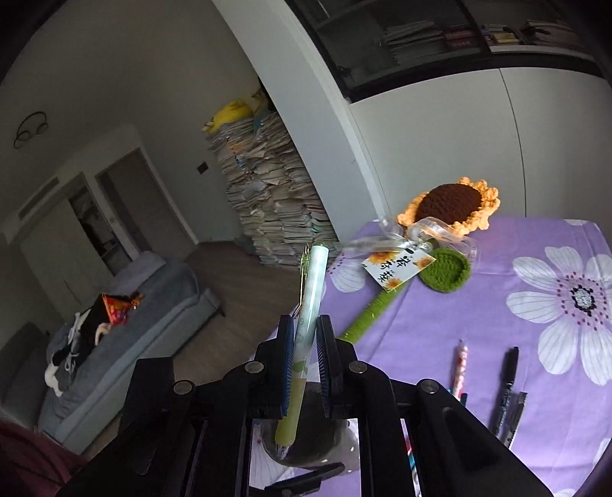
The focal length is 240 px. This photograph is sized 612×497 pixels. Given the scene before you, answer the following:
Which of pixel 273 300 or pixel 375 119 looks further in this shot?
pixel 273 300

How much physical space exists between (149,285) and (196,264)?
150.3 cm

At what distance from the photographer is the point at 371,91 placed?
22.83 inches

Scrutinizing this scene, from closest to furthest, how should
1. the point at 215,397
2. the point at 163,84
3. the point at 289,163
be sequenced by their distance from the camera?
the point at 215,397
the point at 289,163
the point at 163,84

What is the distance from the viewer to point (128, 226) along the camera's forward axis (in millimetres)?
2950

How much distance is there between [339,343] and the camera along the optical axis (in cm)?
9.7

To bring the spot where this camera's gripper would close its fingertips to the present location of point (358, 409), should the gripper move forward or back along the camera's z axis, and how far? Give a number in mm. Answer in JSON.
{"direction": "back", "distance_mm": 63}

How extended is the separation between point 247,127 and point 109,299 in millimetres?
1388

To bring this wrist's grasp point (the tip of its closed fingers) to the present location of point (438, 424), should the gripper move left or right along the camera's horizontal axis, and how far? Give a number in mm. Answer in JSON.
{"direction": "right", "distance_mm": 37}

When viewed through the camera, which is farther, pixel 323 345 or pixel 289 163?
pixel 289 163

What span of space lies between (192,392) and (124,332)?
145.8cm

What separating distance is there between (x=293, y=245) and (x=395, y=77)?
43.35 inches

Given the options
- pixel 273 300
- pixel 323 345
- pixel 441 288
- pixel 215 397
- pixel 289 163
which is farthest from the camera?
pixel 273 300

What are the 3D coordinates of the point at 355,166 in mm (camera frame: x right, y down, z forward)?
(172, -319, 741)

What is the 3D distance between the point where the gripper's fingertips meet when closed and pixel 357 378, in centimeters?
5.9

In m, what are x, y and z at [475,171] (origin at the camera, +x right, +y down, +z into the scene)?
(0.514, -0.269, 0.533)

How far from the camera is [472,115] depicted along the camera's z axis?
43.2 cm

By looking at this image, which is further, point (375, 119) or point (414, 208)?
point (375, 119)

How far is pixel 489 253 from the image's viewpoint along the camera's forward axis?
0.975 feet

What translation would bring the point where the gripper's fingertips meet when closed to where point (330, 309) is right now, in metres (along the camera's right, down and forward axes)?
(0.042, 0.043, 0.251)

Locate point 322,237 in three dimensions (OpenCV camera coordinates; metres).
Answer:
(0.095, -0.125, 1.224)

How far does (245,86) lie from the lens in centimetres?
119.7

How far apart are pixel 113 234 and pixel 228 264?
94.47 inches

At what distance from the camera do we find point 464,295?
27.1cm

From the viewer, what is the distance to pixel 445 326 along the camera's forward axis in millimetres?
252

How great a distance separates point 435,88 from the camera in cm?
44.9

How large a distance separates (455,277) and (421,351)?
0.400ft
